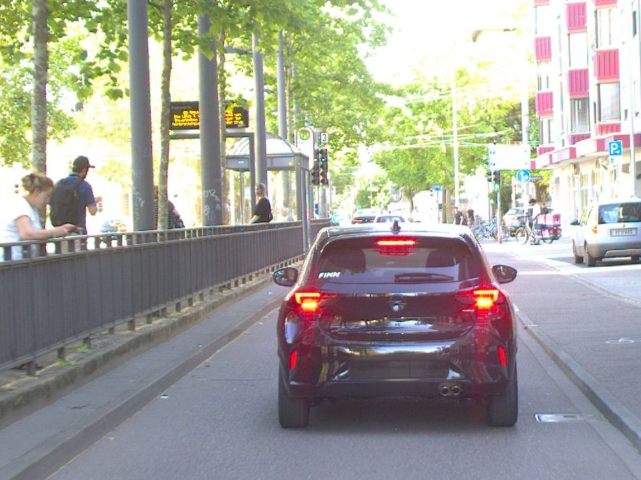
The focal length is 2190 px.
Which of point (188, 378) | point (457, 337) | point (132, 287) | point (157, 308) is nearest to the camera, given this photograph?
point (457, 337)

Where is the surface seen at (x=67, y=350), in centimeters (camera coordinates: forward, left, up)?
(1678, 192, -84)

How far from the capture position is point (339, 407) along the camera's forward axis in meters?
14.5

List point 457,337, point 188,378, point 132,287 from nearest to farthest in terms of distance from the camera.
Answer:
1. point 457,337
2. point 188,378
3. point 132,287

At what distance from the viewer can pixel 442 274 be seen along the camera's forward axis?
1487cm

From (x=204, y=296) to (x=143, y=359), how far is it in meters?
6.96

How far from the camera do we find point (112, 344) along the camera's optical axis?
19.7 metres

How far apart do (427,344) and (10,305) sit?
2.78 m

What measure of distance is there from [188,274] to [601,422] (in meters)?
9.27

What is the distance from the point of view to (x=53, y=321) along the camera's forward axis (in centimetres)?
1613

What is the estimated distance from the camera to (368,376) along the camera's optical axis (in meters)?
14.5

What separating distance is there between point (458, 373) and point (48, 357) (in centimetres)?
325

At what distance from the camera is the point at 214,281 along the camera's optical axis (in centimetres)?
2774

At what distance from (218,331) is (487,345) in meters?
11.7

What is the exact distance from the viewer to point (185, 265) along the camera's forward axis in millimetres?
24603

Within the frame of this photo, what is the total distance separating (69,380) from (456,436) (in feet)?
9.80

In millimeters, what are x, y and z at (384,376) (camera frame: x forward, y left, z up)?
(14420, -419, -896)

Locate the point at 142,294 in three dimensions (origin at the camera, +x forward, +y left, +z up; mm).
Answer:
(20916, 1690, -518)

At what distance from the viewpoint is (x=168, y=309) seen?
23.1 meters

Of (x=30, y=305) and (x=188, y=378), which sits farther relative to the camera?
(x=188, y=378)

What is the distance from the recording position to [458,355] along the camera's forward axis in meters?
14.5

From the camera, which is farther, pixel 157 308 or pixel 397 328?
pixel 157 308

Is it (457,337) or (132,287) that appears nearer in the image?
(457,337)
